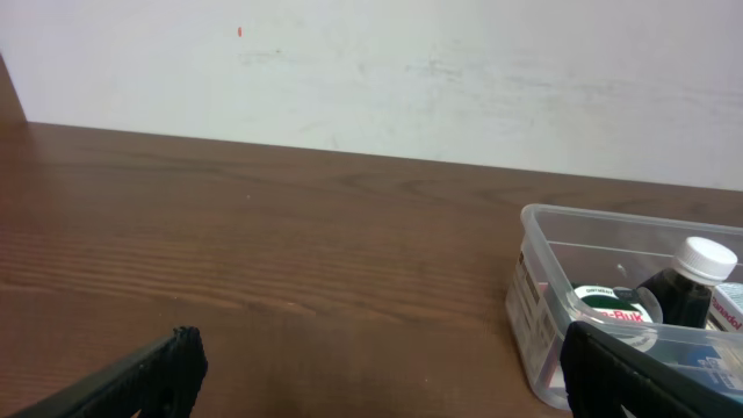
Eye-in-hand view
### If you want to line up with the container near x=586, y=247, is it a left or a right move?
Right

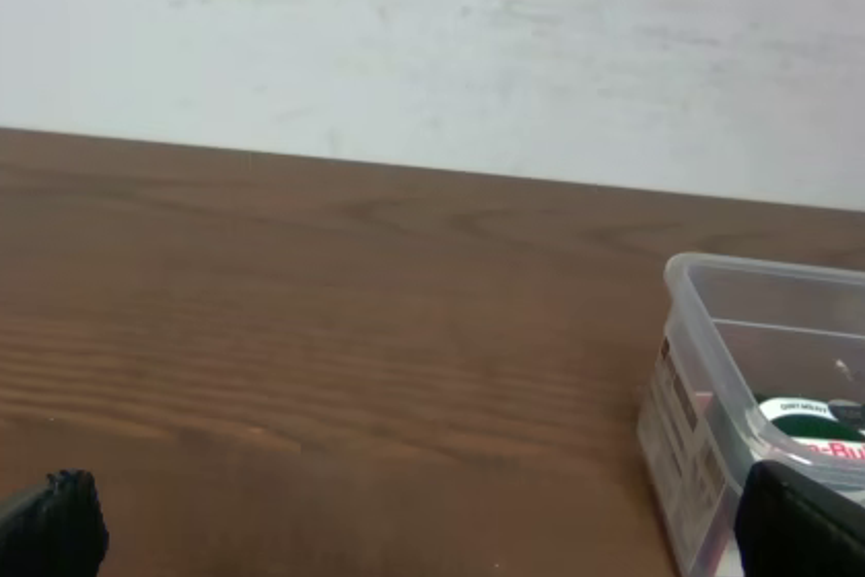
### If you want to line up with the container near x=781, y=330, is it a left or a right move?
Right

